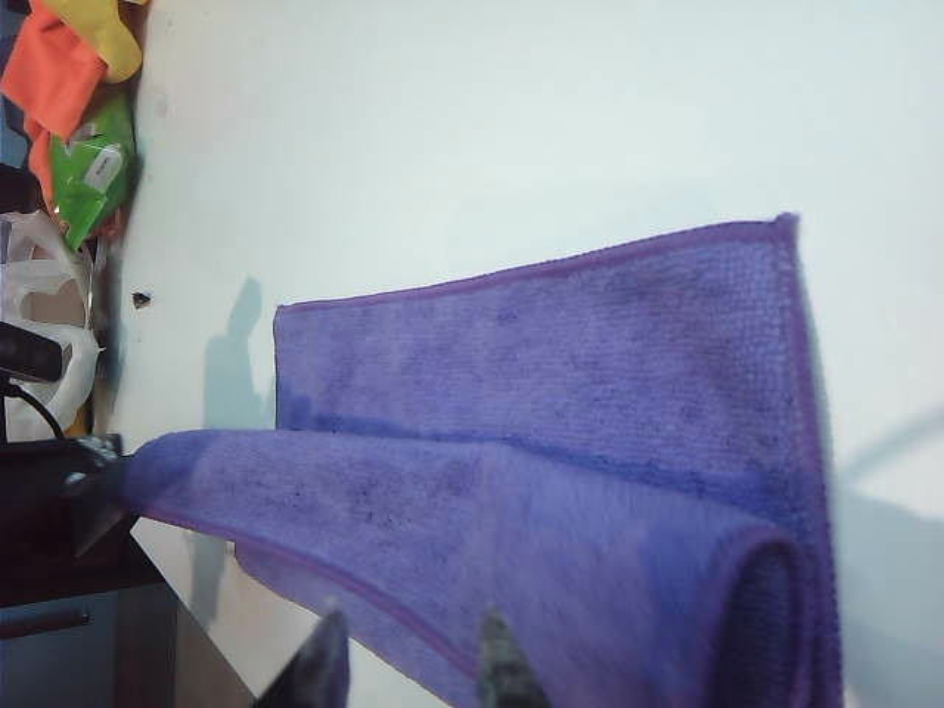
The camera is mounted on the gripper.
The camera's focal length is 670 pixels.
Laterally, the cloth at column 571, row 443 lies away from the gripper tips by 3 cm to the right.
The camera is separated from the cloth at column 571, row 443 by 20 cm.
